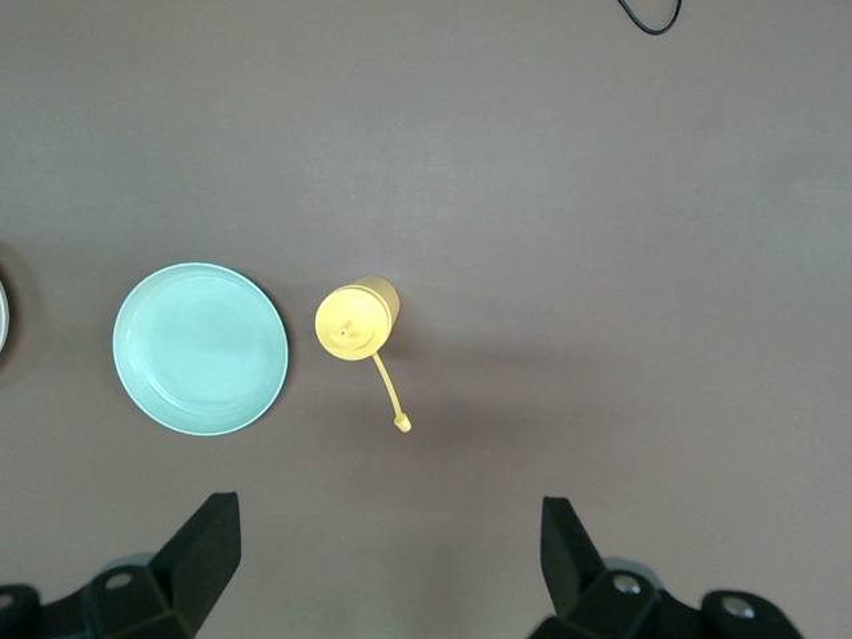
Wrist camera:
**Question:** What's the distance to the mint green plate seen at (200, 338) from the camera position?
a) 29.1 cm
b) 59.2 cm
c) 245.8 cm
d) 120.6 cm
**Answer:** b

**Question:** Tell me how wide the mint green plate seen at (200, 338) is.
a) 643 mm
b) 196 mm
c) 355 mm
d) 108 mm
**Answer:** b

